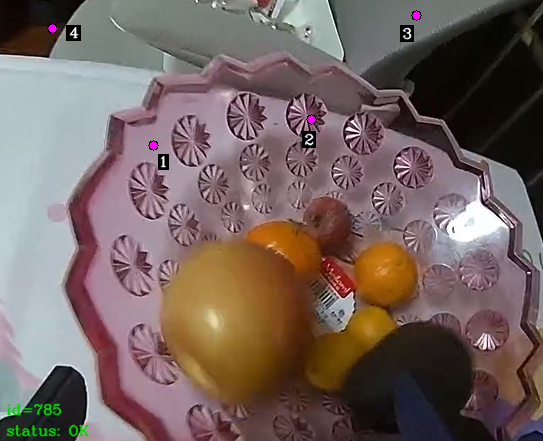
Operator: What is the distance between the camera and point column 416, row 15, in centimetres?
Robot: 42.9
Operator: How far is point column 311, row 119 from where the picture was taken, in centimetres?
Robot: 28.1
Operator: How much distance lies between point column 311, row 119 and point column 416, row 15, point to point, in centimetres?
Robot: 25.8
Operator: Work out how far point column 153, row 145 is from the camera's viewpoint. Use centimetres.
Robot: 21.6
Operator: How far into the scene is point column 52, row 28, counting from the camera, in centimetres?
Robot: 116.4
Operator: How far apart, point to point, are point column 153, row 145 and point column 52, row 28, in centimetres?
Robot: 127.2
